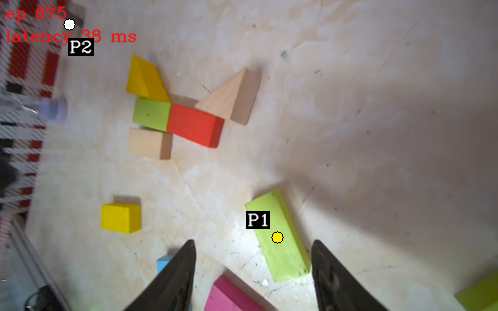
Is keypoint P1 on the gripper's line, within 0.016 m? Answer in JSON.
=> {"answer": false}
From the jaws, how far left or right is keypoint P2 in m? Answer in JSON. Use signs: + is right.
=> {"right_m": -0.301}
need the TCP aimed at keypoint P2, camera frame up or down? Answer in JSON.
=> {"answer": "up"}
